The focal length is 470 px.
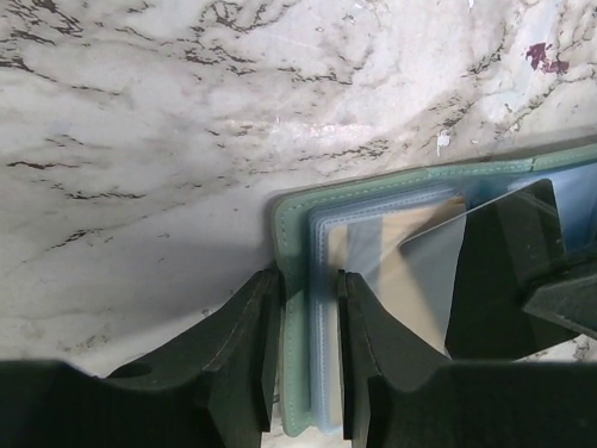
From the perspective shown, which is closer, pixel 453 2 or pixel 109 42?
pixel 109 42

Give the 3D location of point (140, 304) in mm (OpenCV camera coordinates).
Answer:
(-46, 23, 139)

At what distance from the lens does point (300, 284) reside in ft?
0.51

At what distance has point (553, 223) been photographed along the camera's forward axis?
0.17 meters

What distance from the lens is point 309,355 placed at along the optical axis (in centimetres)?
17.3

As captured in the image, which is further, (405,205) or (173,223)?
(405,205)

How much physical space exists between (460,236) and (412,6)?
8.0cm

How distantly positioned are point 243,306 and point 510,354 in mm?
128

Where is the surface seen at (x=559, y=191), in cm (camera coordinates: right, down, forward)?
(10.7, -1.3, 18.4)

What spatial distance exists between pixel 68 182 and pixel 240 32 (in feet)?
0.18

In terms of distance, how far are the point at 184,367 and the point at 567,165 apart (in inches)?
6.91

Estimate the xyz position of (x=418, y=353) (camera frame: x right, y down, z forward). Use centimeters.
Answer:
(2.1, 2.2, 8.0)

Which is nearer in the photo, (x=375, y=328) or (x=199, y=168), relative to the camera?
(x=375, y=328)

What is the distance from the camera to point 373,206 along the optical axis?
0.15 meters

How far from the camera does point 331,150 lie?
0.466 ft

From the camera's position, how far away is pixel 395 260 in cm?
15.9

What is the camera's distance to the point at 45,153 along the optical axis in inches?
4.31

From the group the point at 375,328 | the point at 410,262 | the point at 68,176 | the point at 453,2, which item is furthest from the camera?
the point at 410,262

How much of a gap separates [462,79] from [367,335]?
0.332ft

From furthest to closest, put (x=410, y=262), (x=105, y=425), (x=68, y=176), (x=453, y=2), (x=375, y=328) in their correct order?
(x=410, y=262) > (x=453, y=2) > (x=68, y=176) > (x=375, y=328) > (x=105, y=425)

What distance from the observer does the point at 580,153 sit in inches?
7.30

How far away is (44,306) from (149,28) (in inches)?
3.02

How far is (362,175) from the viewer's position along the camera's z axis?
152 mm
